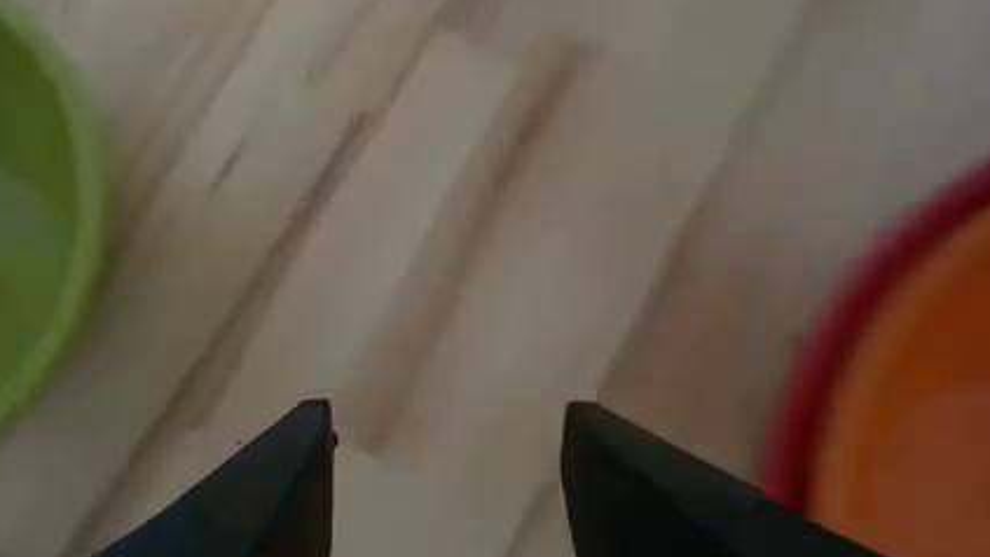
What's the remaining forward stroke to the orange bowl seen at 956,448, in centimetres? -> I'd say 12.5 cm.
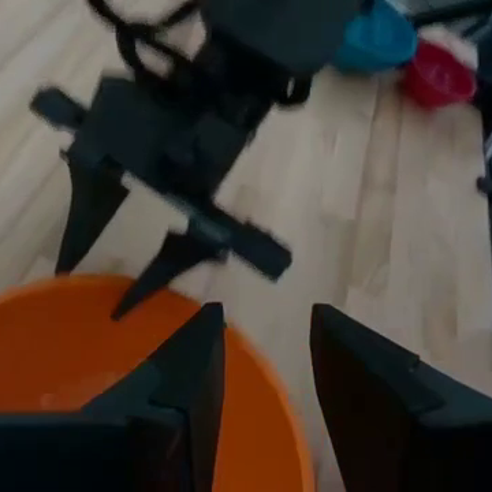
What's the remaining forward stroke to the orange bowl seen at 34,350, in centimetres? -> I'd say 13.6 cm.
